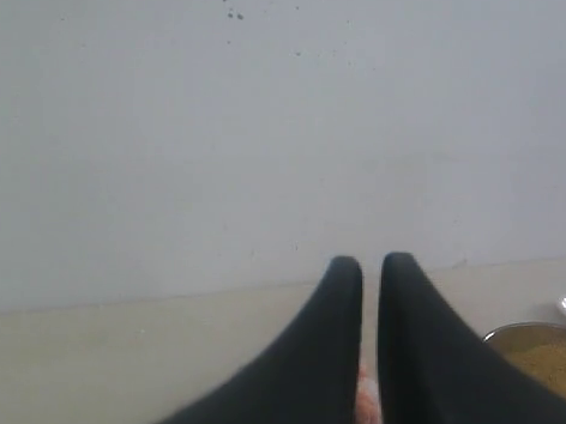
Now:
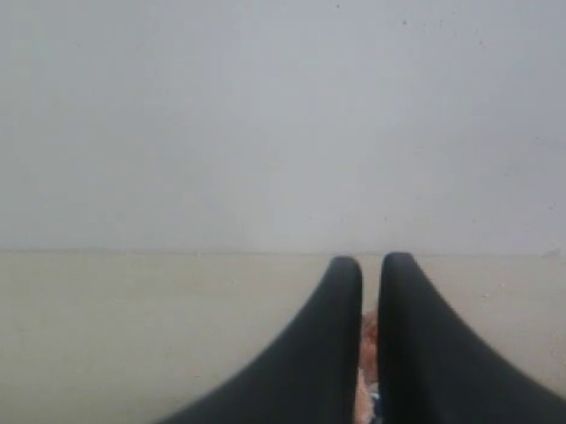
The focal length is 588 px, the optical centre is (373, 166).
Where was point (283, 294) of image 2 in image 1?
[193, 337]
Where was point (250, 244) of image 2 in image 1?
[156, 288]
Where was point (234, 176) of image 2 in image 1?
[133, 220]
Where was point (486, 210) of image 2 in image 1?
[394, 229]
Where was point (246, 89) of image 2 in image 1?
[139, 130]
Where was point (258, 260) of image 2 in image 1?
[166, 304]
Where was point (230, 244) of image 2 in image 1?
[135, 291]
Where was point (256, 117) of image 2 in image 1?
[151, 158]
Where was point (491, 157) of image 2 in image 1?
[394, 178]
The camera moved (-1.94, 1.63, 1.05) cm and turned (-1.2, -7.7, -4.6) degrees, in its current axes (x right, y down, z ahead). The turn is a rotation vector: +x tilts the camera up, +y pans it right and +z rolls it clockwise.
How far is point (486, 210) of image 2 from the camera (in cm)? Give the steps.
In image 1: (394, 229)
Lens distortion: small
Corrected for the turn = (394, 229) rotated by (1.2, 7.7, 4.6) degrees = (469, 222)
Shift in x = 469 - 486 = -17 px
Pixels from centre = 469 - 373 = 96 px
Depth = (focal length * move right - pixels from centre * move ahead) / shift = (588 * (-1.94) - 96 * 1.05) / (-17) = (-1140.72 - 100.8) / (-17) = -1241.52 / (-17) = 73.0 cm
